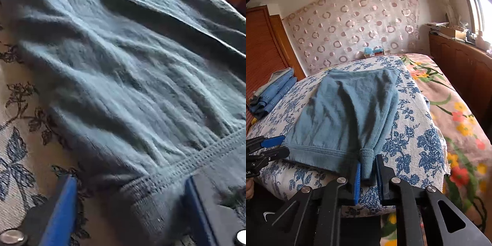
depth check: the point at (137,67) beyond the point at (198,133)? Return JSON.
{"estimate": true}
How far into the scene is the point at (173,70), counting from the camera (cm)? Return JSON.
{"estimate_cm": 18.8}
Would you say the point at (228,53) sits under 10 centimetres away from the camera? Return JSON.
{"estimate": false}
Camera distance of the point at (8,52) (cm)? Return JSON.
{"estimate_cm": 18.0}
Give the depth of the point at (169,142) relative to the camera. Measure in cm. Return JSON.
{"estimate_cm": 14.6}
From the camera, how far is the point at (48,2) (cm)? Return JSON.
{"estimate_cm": 18.7}
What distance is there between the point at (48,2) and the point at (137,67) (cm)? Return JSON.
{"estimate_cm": 7.9}
